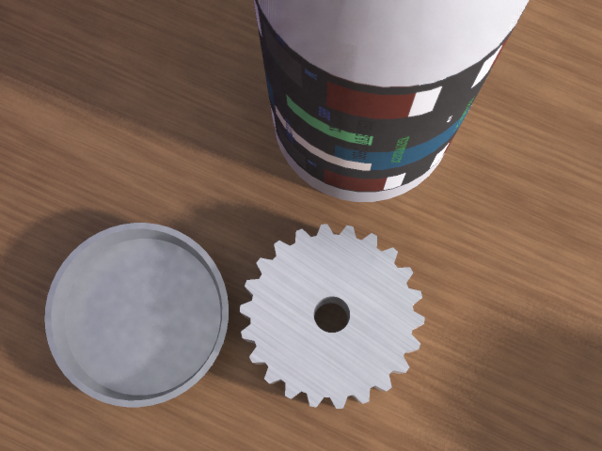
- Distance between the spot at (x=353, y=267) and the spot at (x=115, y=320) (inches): 3.2
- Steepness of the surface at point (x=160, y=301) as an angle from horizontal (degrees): 0
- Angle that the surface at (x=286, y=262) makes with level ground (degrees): 0
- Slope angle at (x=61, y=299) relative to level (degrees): 79
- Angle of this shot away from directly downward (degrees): 11
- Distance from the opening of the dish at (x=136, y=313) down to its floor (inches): 0.4
